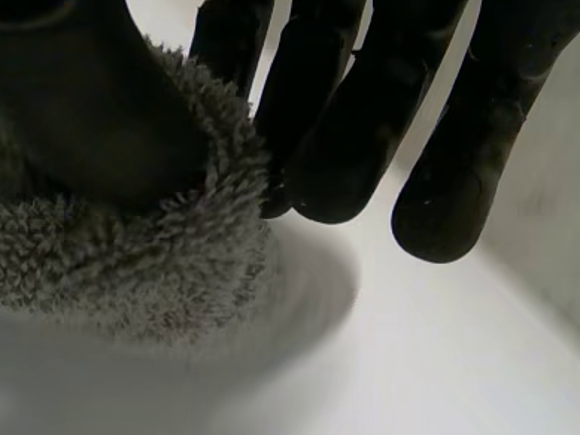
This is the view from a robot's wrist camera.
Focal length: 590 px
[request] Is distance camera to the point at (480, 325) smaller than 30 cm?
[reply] No
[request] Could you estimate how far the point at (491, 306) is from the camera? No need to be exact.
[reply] About 55 cm
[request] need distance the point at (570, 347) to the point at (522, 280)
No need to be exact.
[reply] About 8 cm
